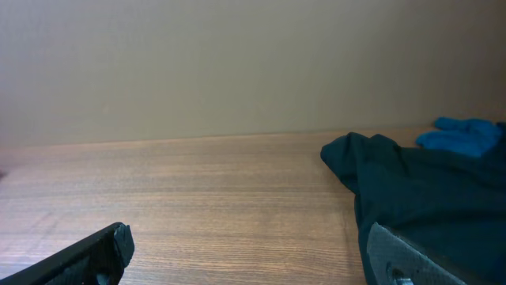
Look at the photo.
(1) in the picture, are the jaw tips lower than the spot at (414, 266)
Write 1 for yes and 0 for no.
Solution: 0.
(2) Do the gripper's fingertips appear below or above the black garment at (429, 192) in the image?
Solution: Below.
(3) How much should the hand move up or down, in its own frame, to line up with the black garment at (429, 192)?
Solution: 13.0 cm down.
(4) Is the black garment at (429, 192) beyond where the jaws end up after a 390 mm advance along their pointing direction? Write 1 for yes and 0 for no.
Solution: 0
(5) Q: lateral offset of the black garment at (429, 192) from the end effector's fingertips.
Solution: 23.5 cm to the right.
